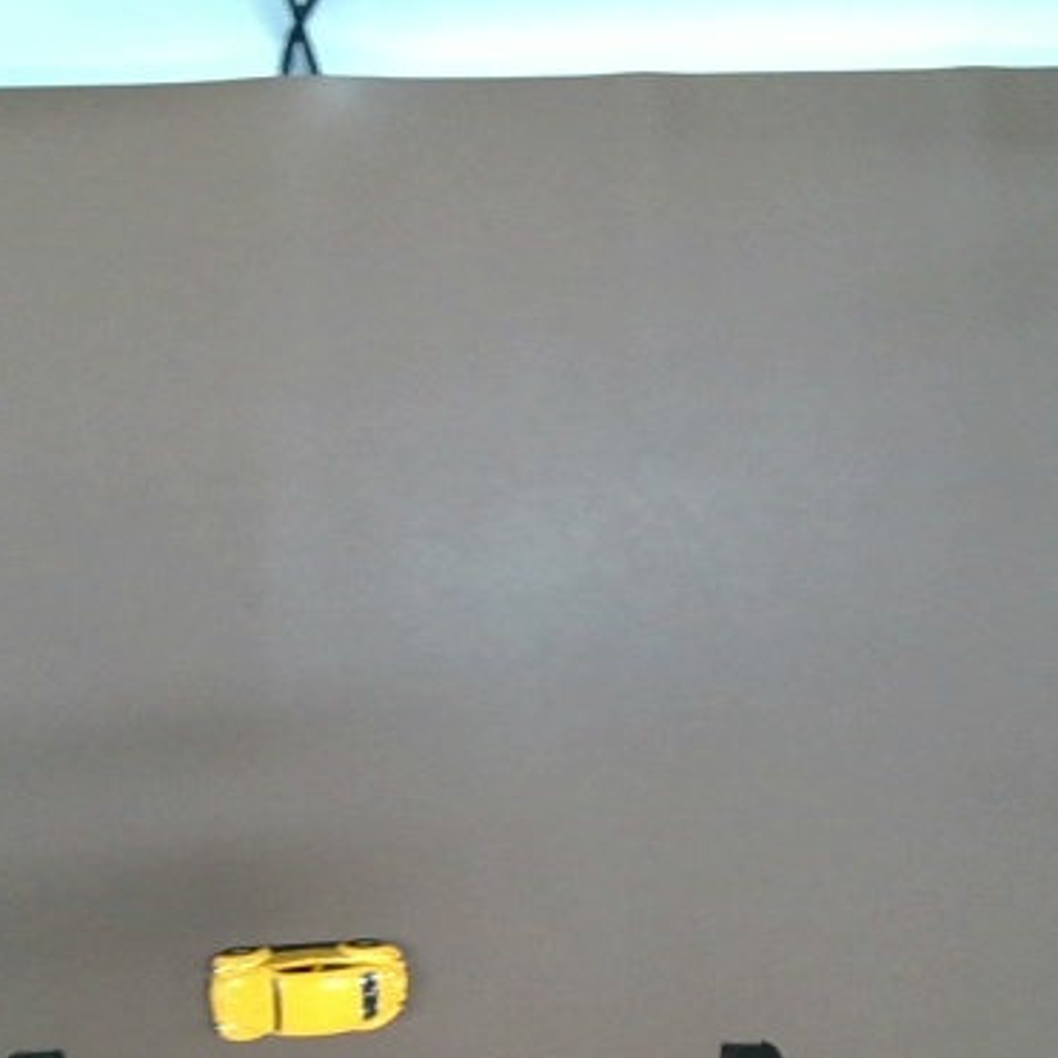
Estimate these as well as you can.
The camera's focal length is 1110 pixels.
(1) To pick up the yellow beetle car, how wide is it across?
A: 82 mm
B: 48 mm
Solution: B
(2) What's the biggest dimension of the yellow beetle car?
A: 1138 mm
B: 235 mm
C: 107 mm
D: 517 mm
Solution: C
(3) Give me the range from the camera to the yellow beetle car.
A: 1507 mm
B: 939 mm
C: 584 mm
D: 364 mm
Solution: C
